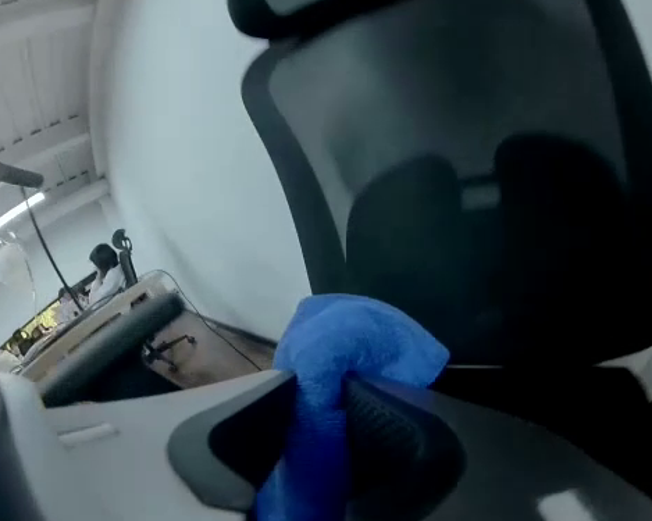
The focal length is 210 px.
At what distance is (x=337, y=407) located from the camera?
9.3 centimetres

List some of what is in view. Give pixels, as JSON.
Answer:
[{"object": "backrest", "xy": [477, 122]}]

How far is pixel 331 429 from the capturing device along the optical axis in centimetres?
9.0

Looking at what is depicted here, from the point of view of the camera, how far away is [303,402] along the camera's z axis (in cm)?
9.2

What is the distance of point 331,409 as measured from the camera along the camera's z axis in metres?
0.092
